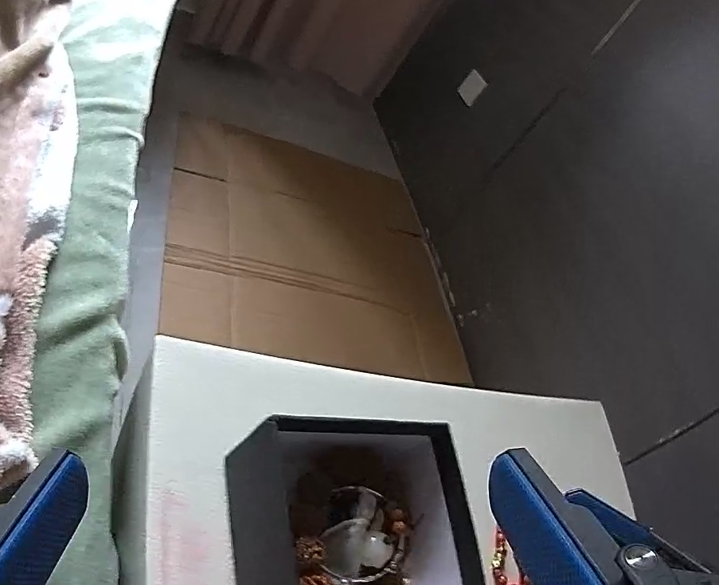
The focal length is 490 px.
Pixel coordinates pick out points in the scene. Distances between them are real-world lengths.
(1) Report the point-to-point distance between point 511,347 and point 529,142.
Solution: About 47 cm.
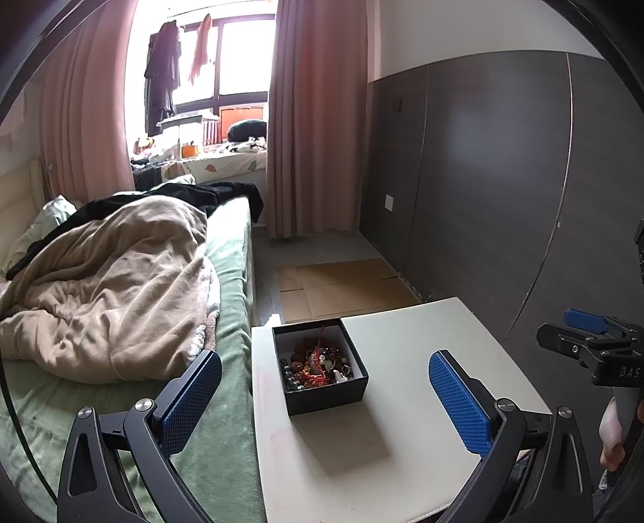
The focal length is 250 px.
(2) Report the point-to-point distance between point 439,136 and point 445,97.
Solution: About 19 cm.
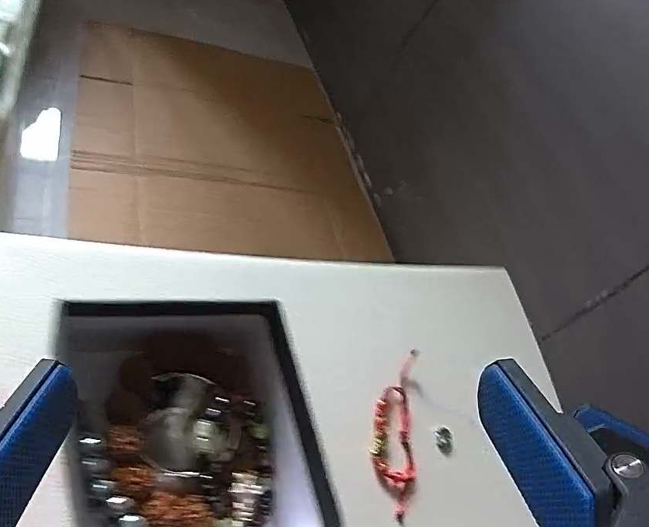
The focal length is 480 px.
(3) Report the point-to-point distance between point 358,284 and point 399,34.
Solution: About 94 cm.
